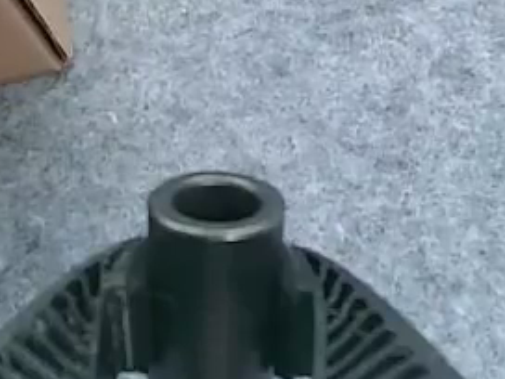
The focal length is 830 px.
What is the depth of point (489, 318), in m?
0.175
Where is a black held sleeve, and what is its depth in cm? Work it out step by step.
Pixel: (210, 318)
Opposite edges: (152, 315), (278, 303)
Apparent size = √((278 - 152)² + (315 - 303)²) = 127 px
Physical size ≈ 1.7 cm
Distance from the camera = focal length × physical size / apparent size = 830 × 1.7 / 127 = 11.1 cm
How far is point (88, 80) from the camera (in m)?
0.202
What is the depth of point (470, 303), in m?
0.176
